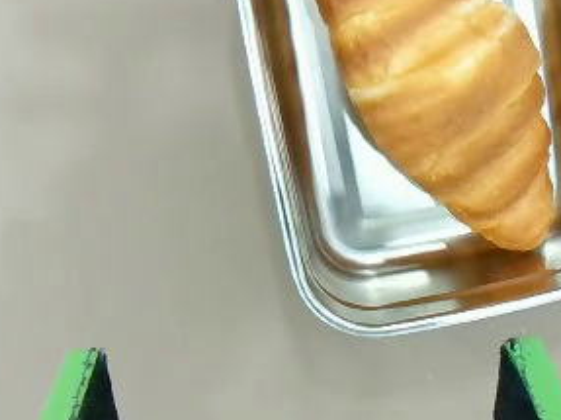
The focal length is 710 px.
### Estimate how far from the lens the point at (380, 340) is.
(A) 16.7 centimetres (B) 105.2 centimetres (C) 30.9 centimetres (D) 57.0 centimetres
C

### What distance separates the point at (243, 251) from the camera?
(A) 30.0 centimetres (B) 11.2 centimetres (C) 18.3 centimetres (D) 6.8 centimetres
A

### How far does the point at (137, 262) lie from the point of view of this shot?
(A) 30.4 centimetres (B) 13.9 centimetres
A

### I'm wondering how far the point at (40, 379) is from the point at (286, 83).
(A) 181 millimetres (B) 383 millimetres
A

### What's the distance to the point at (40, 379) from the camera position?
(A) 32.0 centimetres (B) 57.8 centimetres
A

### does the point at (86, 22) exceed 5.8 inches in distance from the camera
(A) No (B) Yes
B

